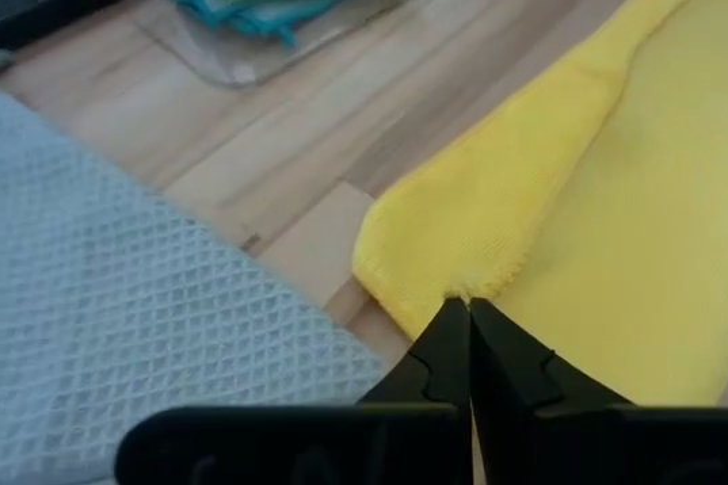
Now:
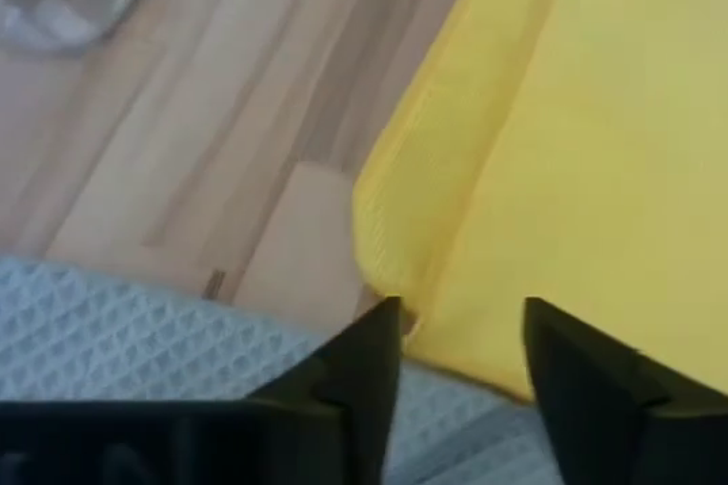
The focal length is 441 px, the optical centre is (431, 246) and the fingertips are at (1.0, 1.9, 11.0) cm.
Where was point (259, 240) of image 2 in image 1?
[293, 224]
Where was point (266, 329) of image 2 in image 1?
[266, 277]
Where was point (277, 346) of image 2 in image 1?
[268, 290]
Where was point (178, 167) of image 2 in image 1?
[262, 166]
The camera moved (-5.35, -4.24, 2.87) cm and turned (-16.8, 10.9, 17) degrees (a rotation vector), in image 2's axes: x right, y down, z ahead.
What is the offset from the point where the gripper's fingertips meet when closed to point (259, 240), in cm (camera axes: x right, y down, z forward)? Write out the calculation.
In image 1: (293, 224)
Lens distortion: small
With the camera's turn undone = (293, 224) rotated by (16.8, -10.9, -17) degrees = (164, 144)
Disparity in y = 144 - 240 = -96 px
Pixels from centre = 144 - 246 = -102 px
Depth = (focal length · move down - pixels from centre · move ahead) / disparity = (441 · (-4.24) - (-102) · 2.87) / (-96) = (-1869.84 - (-292.74)) / (-96) = -1577.1 / (-96) = 16.4 cm
Right of the camera = (x - centre x) · depth / focal length = (259 - 431) · 16.4 / 441 = -6.4 cm
Down from the camera = (y - centre y) · depth / focal length = (240 - 246) · 16.4 / 441 = -0.2 cm
Offset = (right, down, depth) - fingertips = (-6.4, -0.2, 16.4) - (1.0, 1.9, 11.0) = (-7.4, -2.1, 5.4) cm
If I closed now, would that point be between the fingertips? no
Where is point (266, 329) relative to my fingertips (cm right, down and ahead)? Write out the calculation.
In image 1: (266, 277)
Lens distortion: small
With the camera's turn undone = (266, 277) rotated by (16.8, -10.9, -17) degrees = (160, 210)
Disparity in y = 210 - 329 = -119 px
Pixels from centre = 210 - 246 = -36 px
Depth = (focal length · move down - pixels from centre · move ahead) / disparity = (441 · (-4.24) - (-36) · 2.87) / (-119) = (-1869.84 - (-103.32)) / (-119) = -1766.52 / (-119) = 14.8 cm
Right of the camera = (x - centre x) · depth / focal length = (266 - 431) · 14.8 / 441 = -5.5 cm
Down from the camera = (y - centre y) · depth / focal length = (329 - 246) · 14.8 / 441 = 2.8 cm
Offset = (right, down, depth) - fingertips = (-5.5, 2.8, 14.8) - (1.0, 1.9, 11.0) = (-6.5, 0.9, 3.8) cm
If I closed now, would that point be between the fingertips? no
